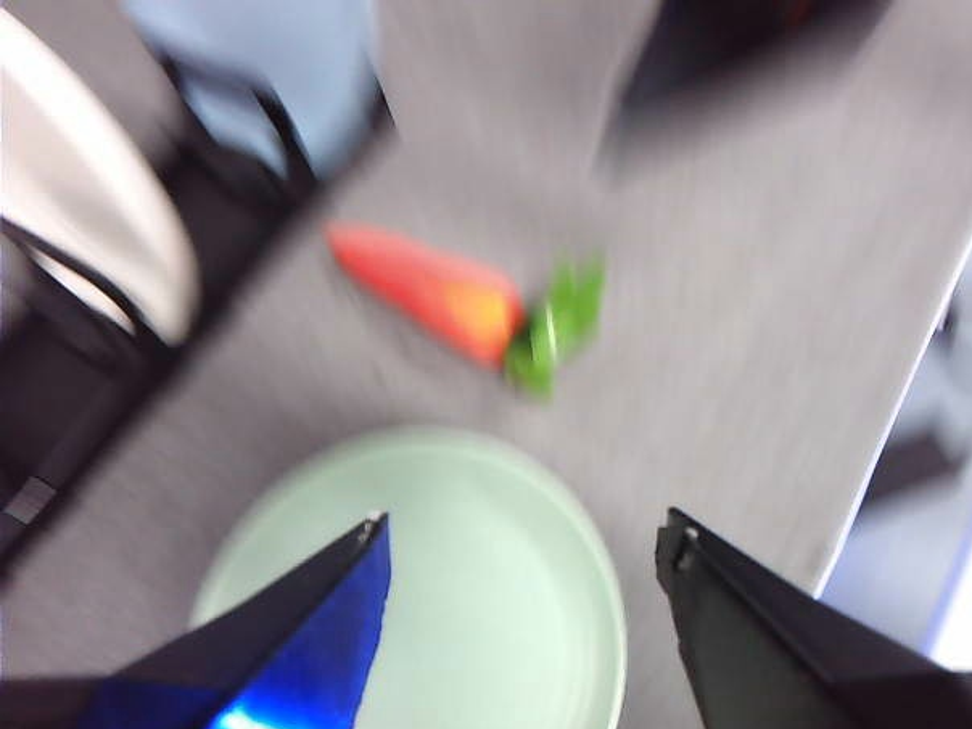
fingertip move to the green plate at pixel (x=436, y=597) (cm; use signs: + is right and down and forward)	(-4.3, 14.8, 18.1)
